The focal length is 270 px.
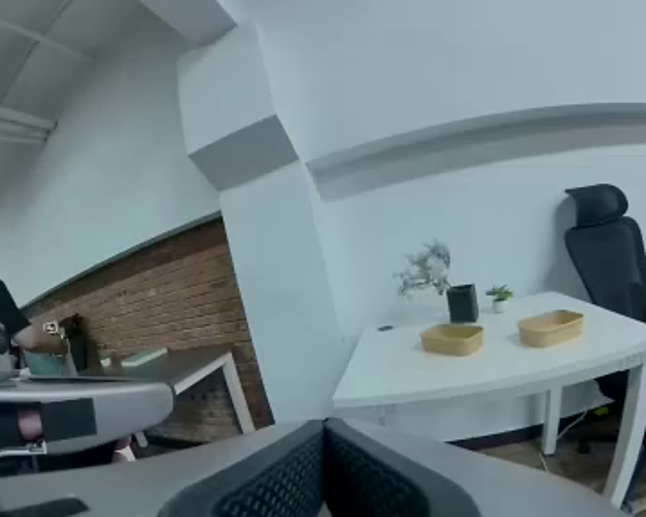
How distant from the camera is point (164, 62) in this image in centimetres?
136.5

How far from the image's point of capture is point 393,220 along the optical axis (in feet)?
3.872

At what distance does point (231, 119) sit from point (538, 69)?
128.8 cm

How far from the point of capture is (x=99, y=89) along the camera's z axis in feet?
5.029

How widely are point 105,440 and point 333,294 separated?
981 millimetres

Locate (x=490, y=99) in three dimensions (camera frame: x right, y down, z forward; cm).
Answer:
(65.9, -64.4, 91.3)

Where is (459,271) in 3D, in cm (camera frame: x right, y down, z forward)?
(59.6, 4.8, 110.8)

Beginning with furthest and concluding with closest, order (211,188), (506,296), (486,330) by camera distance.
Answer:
(211,188) → (506,296) → (486,330)

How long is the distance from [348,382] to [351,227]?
0.753m

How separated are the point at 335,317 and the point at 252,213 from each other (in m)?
0.562

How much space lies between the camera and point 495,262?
41.93 inches

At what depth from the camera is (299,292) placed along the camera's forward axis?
1.094 meters

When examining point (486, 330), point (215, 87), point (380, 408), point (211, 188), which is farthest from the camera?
point (211, 188)

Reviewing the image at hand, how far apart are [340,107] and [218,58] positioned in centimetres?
56.9

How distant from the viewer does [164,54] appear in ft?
4.476

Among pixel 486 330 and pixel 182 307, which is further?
pixel 182 307

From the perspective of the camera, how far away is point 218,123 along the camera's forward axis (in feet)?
3.273

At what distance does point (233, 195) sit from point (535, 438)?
6.281ft

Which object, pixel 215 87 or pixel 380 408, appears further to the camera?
pixel 215 87

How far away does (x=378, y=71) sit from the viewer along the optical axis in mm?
1023

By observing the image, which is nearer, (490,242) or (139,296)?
(490,242)

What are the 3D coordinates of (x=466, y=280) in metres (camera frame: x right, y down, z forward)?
(0.628, 0.086, 1.099)

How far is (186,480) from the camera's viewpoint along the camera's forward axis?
0.053m
